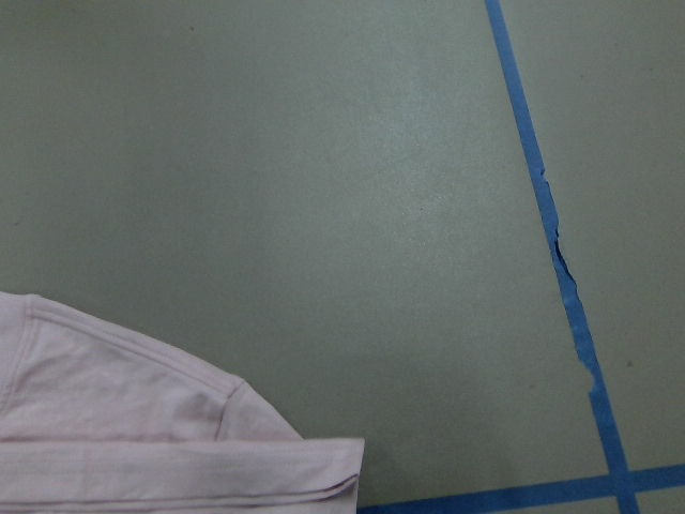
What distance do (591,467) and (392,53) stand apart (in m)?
0.279

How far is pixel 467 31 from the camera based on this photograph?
13.56 inches

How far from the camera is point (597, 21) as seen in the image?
34.3 cm

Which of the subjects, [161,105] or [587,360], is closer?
[587,360]

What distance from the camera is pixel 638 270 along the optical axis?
28.4cm

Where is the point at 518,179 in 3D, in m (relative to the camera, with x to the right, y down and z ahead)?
(0.108, -0.047, 0.306)

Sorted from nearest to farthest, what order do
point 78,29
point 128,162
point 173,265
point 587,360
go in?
point 587,360 → point 173,265 → point 128,162 → point 78,29

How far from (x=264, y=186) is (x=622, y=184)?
22.0 centimetres

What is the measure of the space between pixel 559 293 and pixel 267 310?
0.547 feet

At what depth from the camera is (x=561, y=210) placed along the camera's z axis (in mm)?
298

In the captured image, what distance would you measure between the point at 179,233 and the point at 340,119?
126 mm

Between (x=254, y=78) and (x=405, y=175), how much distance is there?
0.125 m

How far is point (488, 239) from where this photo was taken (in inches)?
11.57

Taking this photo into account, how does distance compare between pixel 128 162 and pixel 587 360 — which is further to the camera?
pixel 128 162

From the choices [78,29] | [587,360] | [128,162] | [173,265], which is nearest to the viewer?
[587,360]

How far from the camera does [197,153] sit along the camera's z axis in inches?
12.56

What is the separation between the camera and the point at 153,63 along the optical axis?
34.4 centimetres

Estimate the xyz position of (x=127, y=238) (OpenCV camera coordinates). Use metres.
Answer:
(-0.131, -0.010, 0.300)

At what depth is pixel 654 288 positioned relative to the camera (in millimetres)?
280

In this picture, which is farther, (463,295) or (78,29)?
(78,29)

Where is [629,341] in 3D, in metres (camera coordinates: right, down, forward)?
(0.157, 0.047, 0.271)

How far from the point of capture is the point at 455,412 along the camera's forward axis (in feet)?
0.860

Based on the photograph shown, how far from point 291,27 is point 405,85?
0.307 feet
